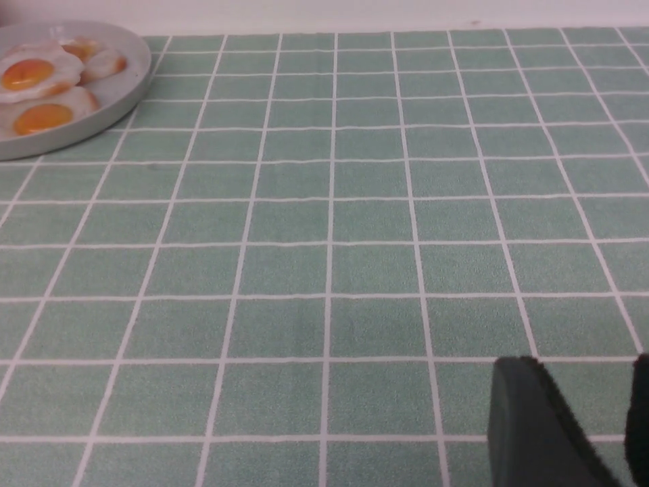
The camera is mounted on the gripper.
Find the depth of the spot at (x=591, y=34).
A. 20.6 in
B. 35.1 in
A
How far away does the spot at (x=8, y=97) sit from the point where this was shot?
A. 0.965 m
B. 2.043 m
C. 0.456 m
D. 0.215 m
C
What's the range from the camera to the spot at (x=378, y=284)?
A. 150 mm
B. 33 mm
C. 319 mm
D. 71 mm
C
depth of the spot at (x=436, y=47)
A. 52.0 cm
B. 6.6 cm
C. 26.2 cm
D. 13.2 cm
A
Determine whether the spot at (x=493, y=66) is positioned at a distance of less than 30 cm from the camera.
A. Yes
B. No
B
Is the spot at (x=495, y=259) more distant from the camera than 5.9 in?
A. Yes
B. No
A
